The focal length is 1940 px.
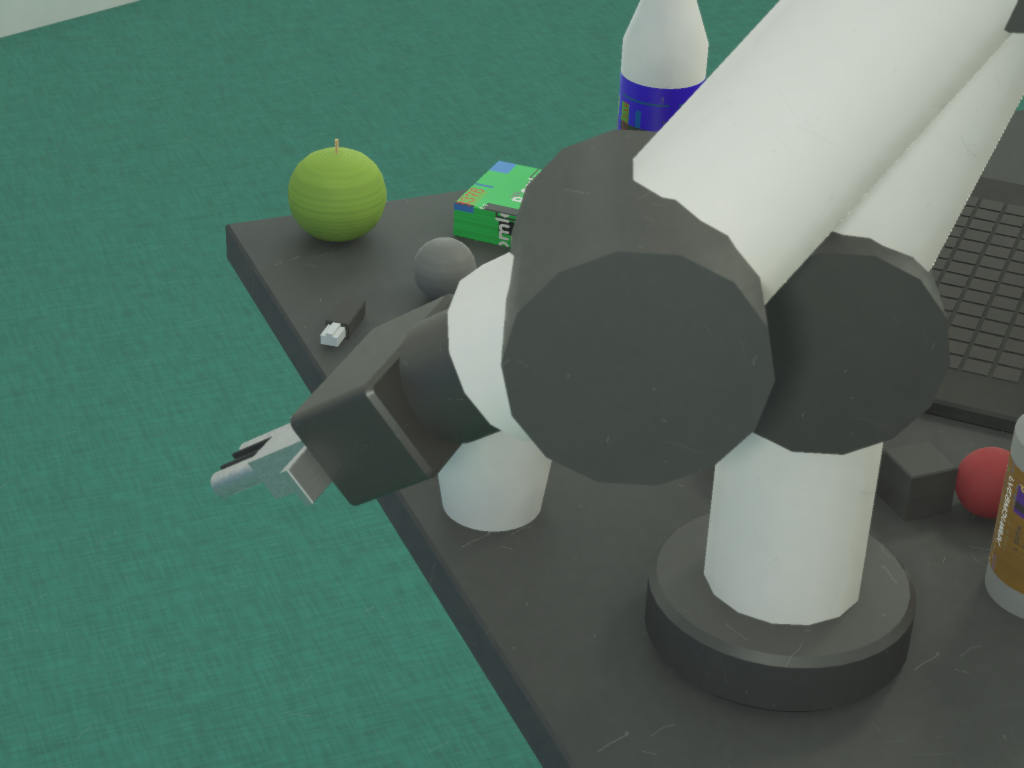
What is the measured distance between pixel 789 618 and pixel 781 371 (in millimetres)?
153

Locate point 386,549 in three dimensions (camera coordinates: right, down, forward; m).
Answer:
(-0.166, 0.219, 2.572)

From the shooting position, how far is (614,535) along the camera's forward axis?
1.084 m

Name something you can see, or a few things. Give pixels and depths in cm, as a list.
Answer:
- ball [442, 266]: 128.4 cm

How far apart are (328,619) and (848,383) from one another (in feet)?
5.382

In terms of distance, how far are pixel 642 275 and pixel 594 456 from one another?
8.2 cm

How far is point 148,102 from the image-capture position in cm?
383.3

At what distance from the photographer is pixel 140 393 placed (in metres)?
2.889

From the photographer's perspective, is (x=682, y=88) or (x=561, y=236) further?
(x=682, y=88)

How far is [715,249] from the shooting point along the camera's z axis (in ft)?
2.420

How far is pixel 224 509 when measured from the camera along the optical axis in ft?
8.655

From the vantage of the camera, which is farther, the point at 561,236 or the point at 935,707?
the point at 935,707

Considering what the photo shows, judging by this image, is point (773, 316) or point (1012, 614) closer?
point (773, 316)

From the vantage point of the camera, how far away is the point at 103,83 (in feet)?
12.822

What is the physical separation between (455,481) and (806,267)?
296 millimetres

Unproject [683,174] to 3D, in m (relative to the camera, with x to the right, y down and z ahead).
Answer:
(0.067, -0.082, 0.760)

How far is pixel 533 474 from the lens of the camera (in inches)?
41.99

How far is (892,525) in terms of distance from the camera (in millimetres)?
1102
